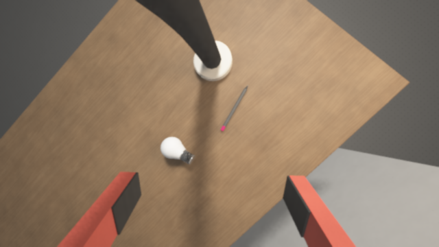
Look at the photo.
Operator: In terms of distance from the camera, does the surface at (180, 22) exceed the pen near (233, 108)? Return a boolean.
Robot: False
Operator: I'd like the distance from the camera to the bulb near (176, 150). In meters, please. Just the number.
Robot: 0.388
Operator: What's the distance to the surface at (254, 113) from the camera position (meters)? Just the number.
Robot: 0.405
Operator: Compute the depth of the surface at (24, 121) in camera coordinates. In meters, please. Just the number.
Robot: 0.511
Operator: Estimate how far from the lens the surface at (176, 148) is. In meters, please. Just the number.
Robot: 0.389
